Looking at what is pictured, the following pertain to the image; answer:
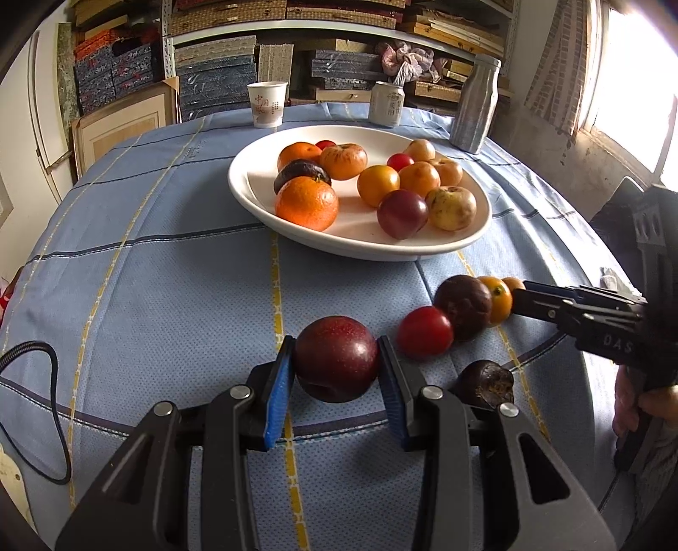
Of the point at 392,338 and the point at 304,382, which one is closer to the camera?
the point at 304,382

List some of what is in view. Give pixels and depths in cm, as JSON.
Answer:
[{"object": "dark red plum", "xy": [337, 358], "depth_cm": 10.0}, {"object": "blue checked tablecloth", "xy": [170, 271], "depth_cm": 17.4}]

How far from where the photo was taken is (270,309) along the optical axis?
0.162 meters

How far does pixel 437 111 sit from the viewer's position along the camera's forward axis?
1.131 meters

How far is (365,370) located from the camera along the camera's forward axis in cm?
10.1

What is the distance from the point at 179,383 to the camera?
0.402ft

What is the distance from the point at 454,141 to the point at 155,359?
0.553 metres

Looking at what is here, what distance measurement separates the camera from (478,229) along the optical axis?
18.3 cm

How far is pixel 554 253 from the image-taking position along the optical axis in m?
0.233

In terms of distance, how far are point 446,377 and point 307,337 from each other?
9.2 centimetres

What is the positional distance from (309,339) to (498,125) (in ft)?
6.264

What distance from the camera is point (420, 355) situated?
0.135 metres

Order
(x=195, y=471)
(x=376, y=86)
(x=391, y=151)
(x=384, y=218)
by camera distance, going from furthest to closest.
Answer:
(x=376, y=86) > (x=391, y=151) > (x=384, y=218) > (x=195, y=471)

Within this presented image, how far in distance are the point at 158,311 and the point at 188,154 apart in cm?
29.1

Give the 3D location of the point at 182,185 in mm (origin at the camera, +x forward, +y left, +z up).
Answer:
(254, 180, 110)

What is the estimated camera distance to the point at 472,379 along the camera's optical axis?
119 millimetres

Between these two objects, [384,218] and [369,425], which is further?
[384,218]

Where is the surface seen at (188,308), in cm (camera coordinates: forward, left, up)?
(15.5, 9.9, -2.0)
